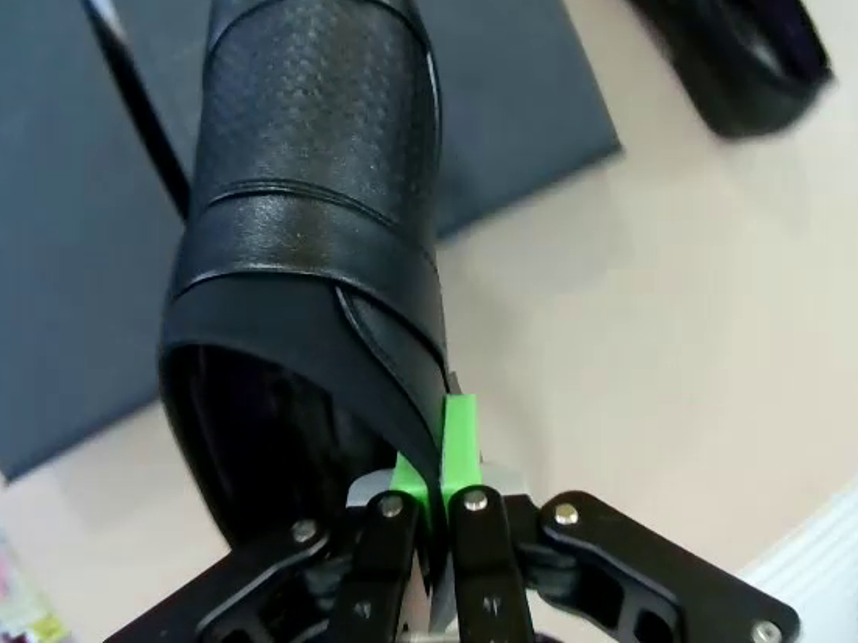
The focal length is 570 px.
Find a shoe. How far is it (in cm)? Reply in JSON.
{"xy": [302, 351], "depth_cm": 11.6}
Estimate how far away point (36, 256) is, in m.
0.248
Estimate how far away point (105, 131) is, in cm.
24.2
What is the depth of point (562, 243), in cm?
35.3
